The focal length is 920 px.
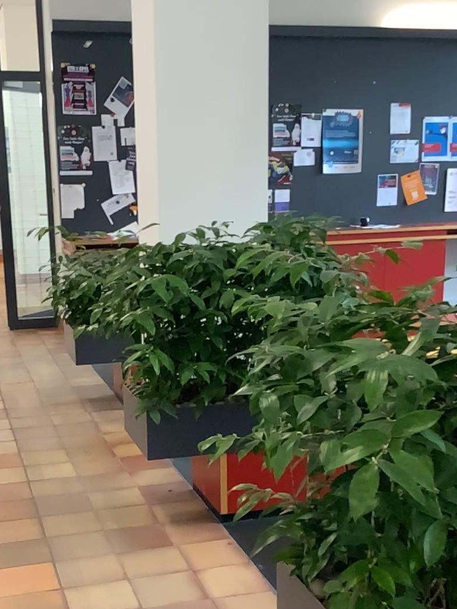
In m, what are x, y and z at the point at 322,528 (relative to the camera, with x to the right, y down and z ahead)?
(0.20, 0.48, 1.95)

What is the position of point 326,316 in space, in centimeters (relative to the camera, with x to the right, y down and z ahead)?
(21, 3, 203)

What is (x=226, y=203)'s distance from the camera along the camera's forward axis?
15.6 feet

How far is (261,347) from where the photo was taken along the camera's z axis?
2.09 metres

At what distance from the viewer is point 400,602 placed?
182 centimetres

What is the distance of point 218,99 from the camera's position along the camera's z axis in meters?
4.70

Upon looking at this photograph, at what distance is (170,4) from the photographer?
458cm

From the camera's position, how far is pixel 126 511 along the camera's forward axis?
406 cm

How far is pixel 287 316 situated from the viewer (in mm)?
2005

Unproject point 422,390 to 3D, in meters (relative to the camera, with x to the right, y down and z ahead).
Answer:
(0.35, 0.16, 1.70)

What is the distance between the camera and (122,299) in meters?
3.94

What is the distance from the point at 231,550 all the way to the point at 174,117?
7.21 feet

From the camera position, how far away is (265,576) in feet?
11.0
